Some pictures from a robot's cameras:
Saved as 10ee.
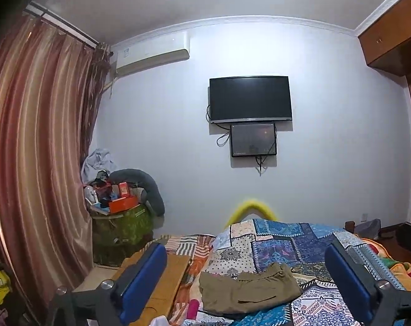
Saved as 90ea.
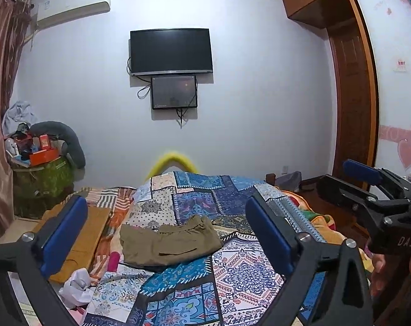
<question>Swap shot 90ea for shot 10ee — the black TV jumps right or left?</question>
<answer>right</answer>
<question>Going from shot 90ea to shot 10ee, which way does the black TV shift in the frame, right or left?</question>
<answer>right</answer>
